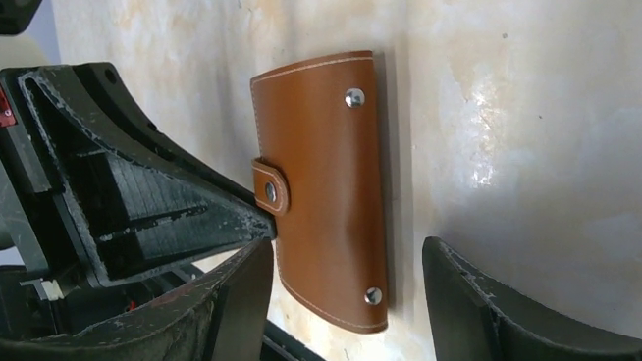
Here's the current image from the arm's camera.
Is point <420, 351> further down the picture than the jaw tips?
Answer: yes
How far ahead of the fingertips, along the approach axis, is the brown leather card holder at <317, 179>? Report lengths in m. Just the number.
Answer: 0.027
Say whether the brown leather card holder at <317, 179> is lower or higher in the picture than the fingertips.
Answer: higher
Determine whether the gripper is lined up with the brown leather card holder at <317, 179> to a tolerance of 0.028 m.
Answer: yes
